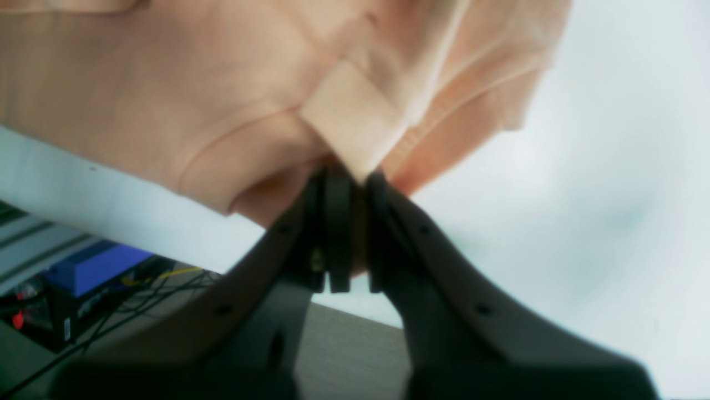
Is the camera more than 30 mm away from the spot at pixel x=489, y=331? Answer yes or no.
Yes.

